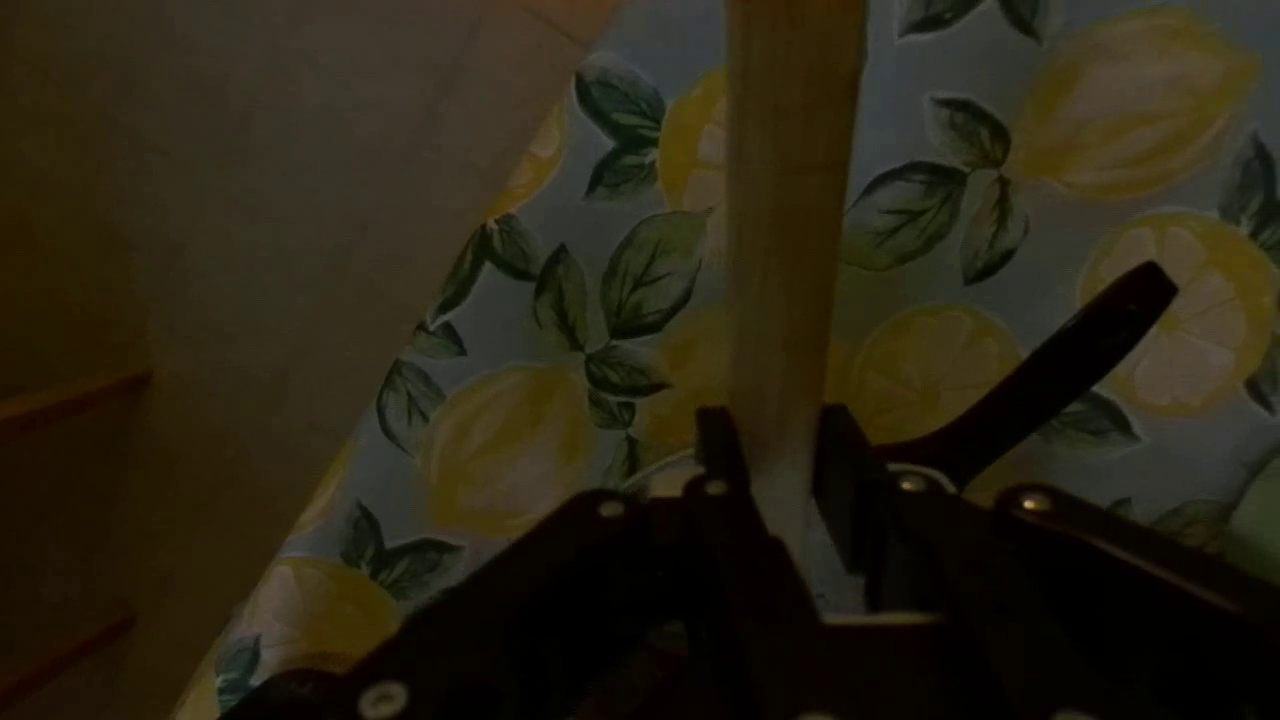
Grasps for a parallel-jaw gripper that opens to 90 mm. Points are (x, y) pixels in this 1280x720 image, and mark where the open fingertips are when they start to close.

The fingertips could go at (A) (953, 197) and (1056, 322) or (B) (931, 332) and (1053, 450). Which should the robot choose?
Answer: B

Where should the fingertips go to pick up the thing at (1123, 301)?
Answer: [[954, 330], [1058, 427]]

